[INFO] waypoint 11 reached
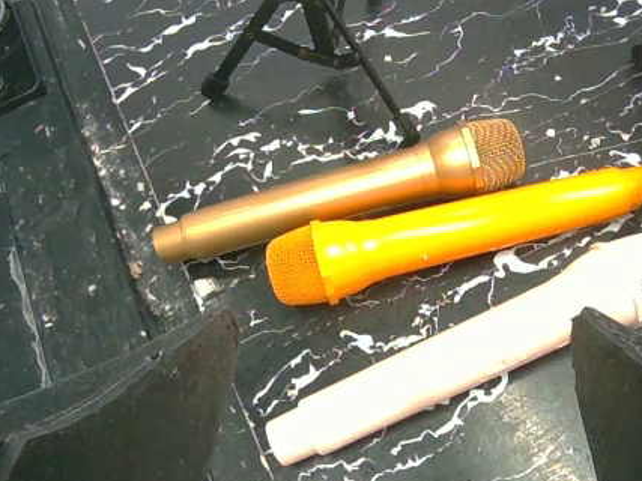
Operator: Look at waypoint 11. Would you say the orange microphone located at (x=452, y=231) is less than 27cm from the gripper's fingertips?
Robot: Yes
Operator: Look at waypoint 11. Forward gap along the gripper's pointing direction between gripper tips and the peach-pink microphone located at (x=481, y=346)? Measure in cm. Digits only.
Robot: 7.7
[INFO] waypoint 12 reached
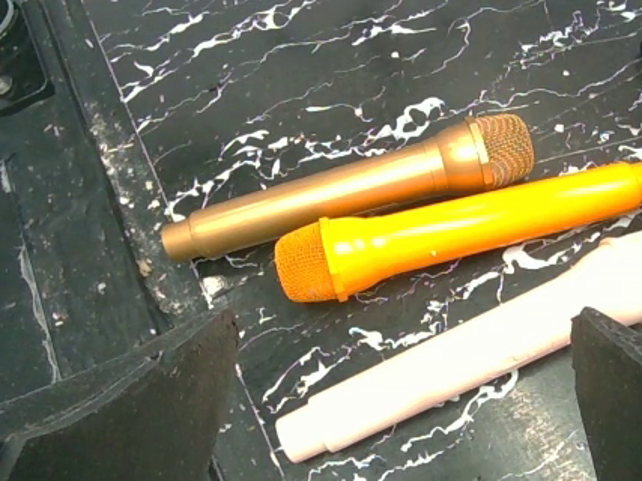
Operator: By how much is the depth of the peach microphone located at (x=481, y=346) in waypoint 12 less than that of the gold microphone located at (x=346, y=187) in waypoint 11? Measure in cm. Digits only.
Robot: 5.4
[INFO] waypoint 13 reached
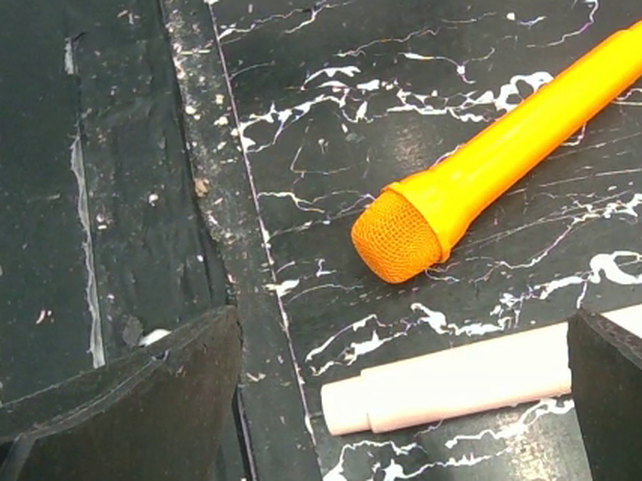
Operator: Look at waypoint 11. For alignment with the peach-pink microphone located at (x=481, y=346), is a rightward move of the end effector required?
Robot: Yes
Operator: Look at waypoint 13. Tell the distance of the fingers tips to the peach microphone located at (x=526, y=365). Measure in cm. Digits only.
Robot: 14.6
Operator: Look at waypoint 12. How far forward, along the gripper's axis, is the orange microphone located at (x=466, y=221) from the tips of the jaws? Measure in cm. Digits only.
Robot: 14.7
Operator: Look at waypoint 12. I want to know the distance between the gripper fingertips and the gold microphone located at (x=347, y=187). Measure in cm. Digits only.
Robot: 21.8
